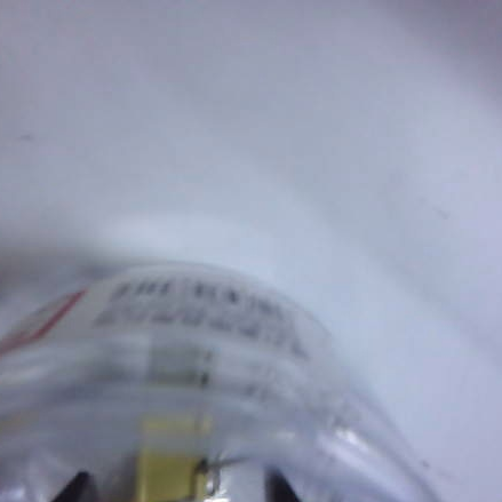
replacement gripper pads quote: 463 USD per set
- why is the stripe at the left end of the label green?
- It isn't green, it's red.
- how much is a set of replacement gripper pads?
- A set of replacement gripper pads is quoted at 463 USD.
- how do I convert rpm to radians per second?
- Multiply the rpm by 2π/60, which is about 0.1047.
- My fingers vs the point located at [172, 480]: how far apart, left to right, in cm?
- 0.5 centimeters left.
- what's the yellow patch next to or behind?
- It's seen behind or through the shiny clear plastic, just below the printed label.
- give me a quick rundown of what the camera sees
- A very blurry close-up of a rounded, clear plastic-looking item with a printed label that has dark text and a red stripe. There's a yellow patch near the bottom and some dark shapes at the lower edge. The rest is a mostly plain, whitish background.
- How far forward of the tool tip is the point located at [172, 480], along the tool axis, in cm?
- It's 2.0 centimeters.
